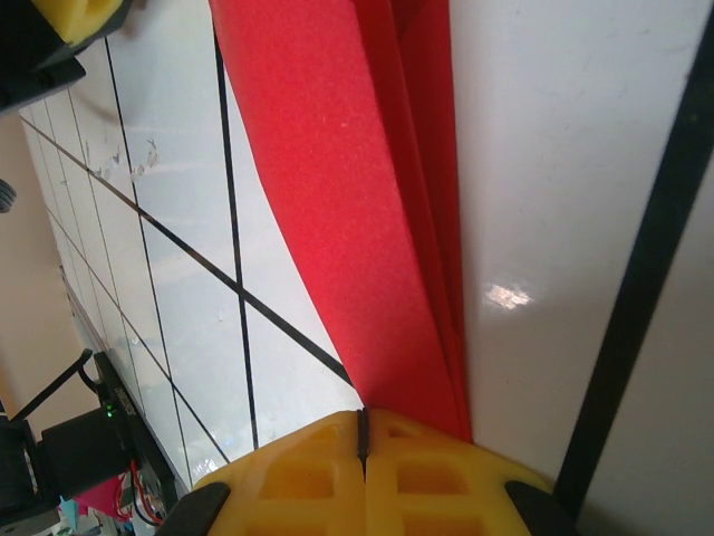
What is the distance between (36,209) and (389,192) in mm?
628

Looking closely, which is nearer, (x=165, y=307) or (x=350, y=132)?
(x=350, y=132)

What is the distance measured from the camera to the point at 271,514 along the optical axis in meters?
0.058

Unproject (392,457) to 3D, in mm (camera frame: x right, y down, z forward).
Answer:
(6, 29, 70)

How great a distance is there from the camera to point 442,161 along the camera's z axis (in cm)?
6.2

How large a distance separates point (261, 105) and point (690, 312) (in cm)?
7.0

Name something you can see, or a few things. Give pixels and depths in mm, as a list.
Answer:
- layered red paper [335, 168]: 71 mm

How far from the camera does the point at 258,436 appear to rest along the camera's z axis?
0.159 metres

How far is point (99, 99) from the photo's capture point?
203mm

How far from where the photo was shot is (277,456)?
2.81 inches

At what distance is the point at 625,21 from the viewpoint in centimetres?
4.3

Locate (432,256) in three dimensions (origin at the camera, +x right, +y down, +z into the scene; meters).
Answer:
(0.011, -0.002, 0.067)

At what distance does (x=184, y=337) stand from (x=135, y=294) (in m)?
0.080

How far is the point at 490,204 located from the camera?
60mm

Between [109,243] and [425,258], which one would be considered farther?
[109,243]

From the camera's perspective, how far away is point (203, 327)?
0.175 m

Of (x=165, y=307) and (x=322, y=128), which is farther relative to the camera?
(x=165, y=307)

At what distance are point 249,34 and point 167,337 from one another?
18.7cm
